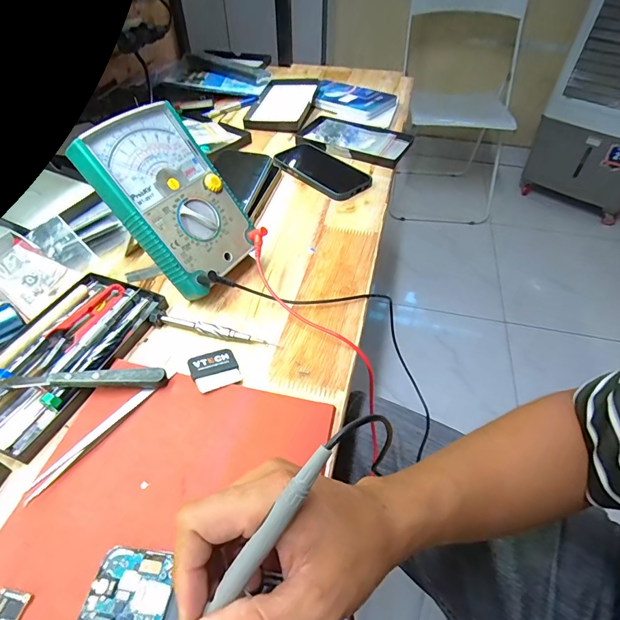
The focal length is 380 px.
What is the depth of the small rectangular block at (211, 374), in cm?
33.0
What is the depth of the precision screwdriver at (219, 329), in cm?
36.0
